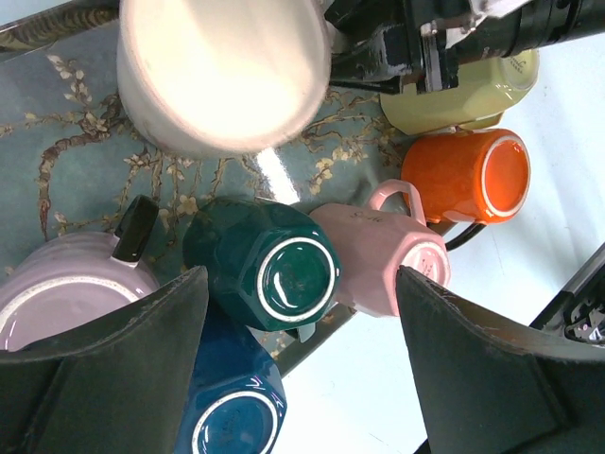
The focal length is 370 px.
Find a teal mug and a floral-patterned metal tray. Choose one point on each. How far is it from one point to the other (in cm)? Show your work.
Teal mug: at (269, 259), depth ≈ 19.2 cm
Floral-patterned metal tray: at (77, 161), depth ≈ 24.4 cm
Gap across the image ≈ 14.7 cm
Depth gap = 24.4 - 19.2 = 5.2 cm
Straight-line distance = √(gap across the image² + depth gap²) = √(14.7² + 5.2²) = 15.6 cm
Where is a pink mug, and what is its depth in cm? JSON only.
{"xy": [374, 241], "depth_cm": 24.8}
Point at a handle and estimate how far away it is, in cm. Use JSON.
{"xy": [135, 227], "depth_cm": 20.7}
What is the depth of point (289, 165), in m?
0.31
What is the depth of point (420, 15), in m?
0.16
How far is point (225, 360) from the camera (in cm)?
20.7
